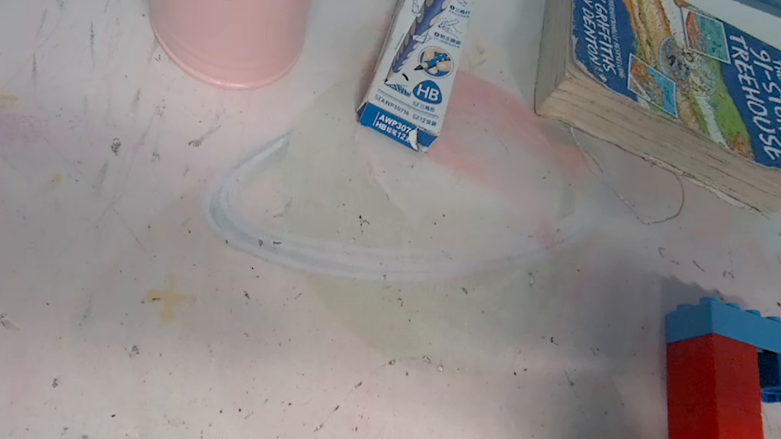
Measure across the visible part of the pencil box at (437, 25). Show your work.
True span ≈ 4.8 cm
Edge pixels: (396, 10), (464, 35)
Span in pixels = √((464 − 396)² + (35 − 10)²) = 72 px
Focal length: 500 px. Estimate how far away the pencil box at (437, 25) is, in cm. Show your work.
Depth = focal length × true span / span in pixels = 500 × 4.8 / 72 = 33.3 cm
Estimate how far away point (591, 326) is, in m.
0.317
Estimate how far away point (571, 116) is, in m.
0.346
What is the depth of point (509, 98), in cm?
35.1
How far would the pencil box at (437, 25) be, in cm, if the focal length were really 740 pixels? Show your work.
Depth = focal length × true span / span in pixels = 740 × 4.8 / 72 = 49.3 cm
